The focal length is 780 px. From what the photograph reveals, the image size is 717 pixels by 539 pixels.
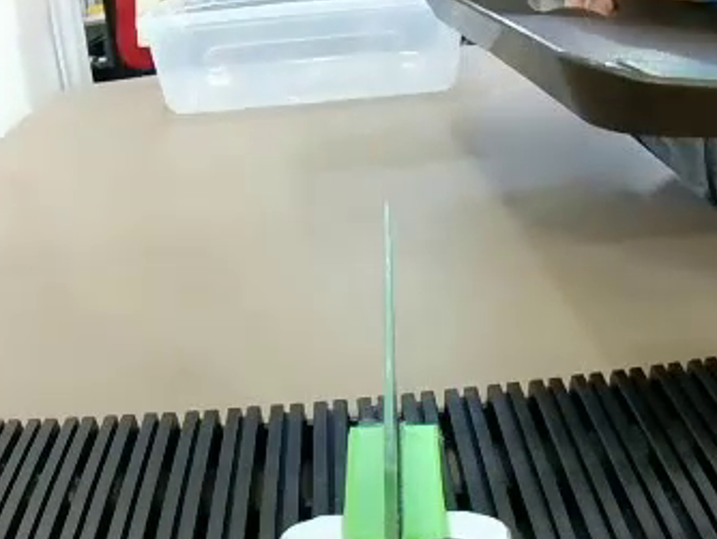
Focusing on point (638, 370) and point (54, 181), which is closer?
point (638, 370)

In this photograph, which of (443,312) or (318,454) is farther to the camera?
(443,312)

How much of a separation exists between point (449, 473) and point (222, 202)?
1.041 ft

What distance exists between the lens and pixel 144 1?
74.71 inches

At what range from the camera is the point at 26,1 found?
1815mm

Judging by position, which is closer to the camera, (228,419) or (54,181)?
(228,419)

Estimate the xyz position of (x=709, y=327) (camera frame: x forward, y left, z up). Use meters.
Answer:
(0.327, -0.158, -0.027)

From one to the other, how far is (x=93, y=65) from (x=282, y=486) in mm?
2696

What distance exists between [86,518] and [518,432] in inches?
5.81

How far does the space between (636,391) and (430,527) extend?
0.184 meters

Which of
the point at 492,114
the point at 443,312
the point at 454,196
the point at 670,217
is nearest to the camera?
the point at 443,312

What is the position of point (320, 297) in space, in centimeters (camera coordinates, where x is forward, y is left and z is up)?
(38.3, 1.9, -1.4)

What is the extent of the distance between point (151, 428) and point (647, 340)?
0.208 metres

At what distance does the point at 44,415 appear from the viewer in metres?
0.305

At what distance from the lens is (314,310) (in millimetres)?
372

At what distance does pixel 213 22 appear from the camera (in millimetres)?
684

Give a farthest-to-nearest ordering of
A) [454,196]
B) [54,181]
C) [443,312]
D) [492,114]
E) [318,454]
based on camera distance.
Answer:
1. [492,114]
2. [54,181]
3. [454,196]
4. [443,312]
5. [318,454]

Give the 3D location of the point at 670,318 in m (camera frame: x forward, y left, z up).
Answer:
(0.337, -0.143, -0.023)

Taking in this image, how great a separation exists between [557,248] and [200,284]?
0.193 meters

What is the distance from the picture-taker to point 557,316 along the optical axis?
34.8cm

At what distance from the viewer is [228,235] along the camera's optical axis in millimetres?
465

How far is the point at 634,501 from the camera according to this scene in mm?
222

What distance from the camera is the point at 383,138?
0.628m
